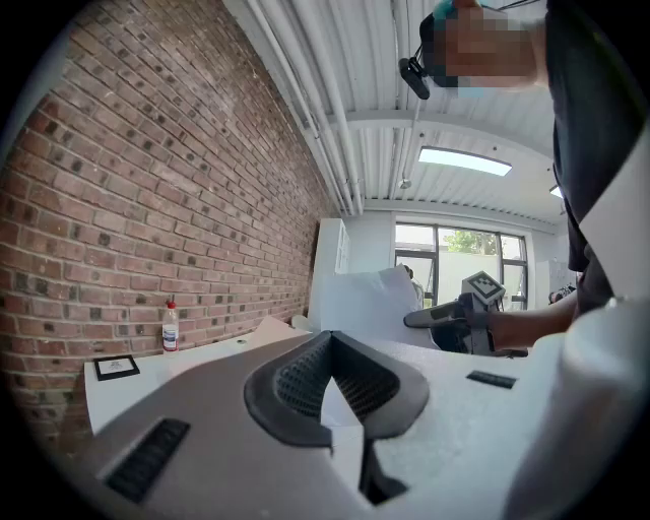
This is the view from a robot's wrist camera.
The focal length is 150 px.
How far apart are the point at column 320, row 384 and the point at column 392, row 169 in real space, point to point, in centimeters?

273 centimeters.

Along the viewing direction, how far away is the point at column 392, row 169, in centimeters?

213 centimeters.

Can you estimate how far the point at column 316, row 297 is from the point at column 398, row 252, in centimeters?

224 centimeters.

